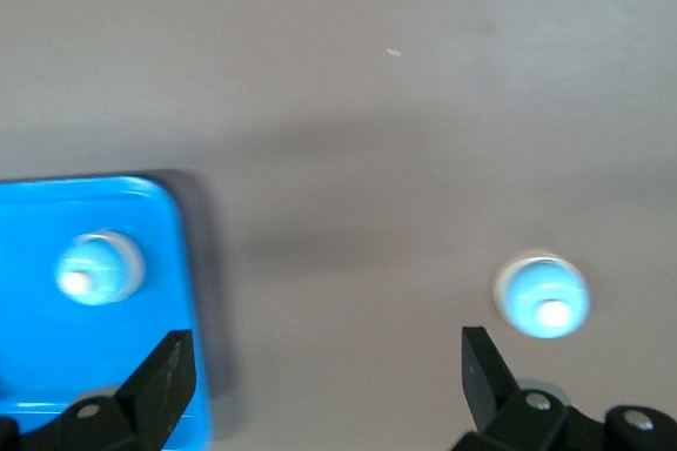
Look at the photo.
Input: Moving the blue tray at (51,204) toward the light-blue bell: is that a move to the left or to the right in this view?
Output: Right.
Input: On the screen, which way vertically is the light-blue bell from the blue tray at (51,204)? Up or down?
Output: Down.
